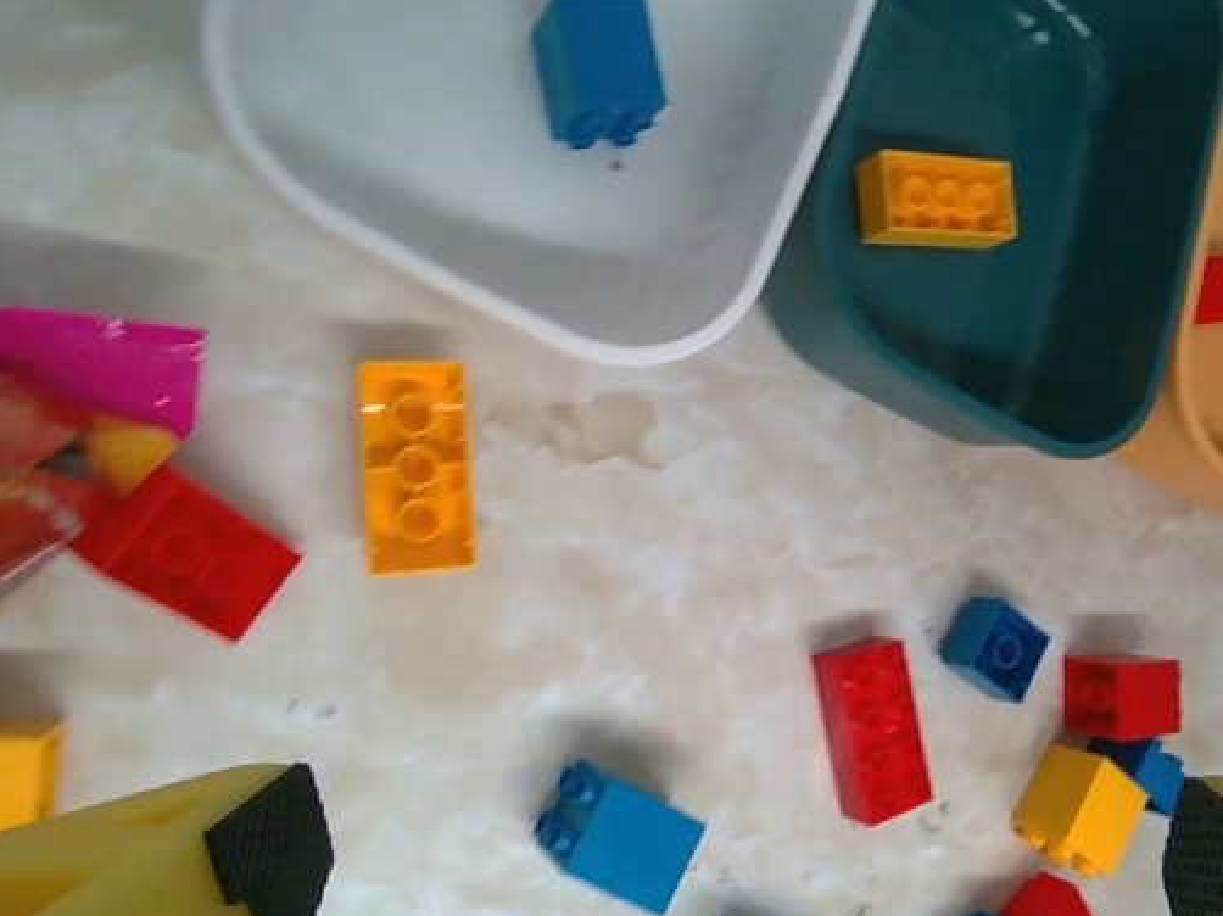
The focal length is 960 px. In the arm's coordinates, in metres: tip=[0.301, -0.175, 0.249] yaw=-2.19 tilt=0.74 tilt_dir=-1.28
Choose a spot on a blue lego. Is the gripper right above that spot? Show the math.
Blue lego: at (600, 76)
Spot straight below the gripper: (382, 646)
Error right in the image: about 0.054 m
Error up in the image: about 0.182 m
Image right, in the arm's axes = (cos(yaw), sin(yaw)) = (cos(-2.19), sin(-2.19)) = (-0.580, -0.814)
Image up, in the arm's axes = (-sin(yaw), cos(yaw)) = (0.814, -0.580)
Move = error right * image right + error up * image up = 0.054 * (-0.580, -0.814) + 0.182 * (0.814, -0.580) = (0.117, -0.150) m
Goal = tip + move = (0.301, -0.175) + (0.117, -0.150) = (0.418, -0.325) m
Distance to move = sqrt(0.117^2 + (-0.150)^2) = 0.190 m
Lined up (within 0.02 m)? 0.190 >= 0.02, so no
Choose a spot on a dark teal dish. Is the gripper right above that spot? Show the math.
Dark teal dish: at (1051, 35)
Spot straight below the gripper: (382, 646)
Error right in the image: about 0.281 m
Error up in the image: about 0.272 m
Image right, in the arm's axes = (cos(yaw), sin(yaw)) = (cos(-2.19), sin(-2.19)) = (-0.580, -0.814)
Image up, in the arm's axes = (-sin(yaw), cos(yaw)) = (0.814, -0.580)
Move = error right * image right + error up * image up = 0.281 * (-0.580, -0.814) + 0.272 * (0.814, -0.580) = (0.058, -0.386) m
Goal = tip + move = (0.301, -0.175) + (0.058, -0.386) = (0.359, -0.561) m
Distance to move = sqrt(0.058^2 + (-0.386)^2) = 0.390 m
Lined up (within 0.02 m)? 0.390 >= 0.02, so no
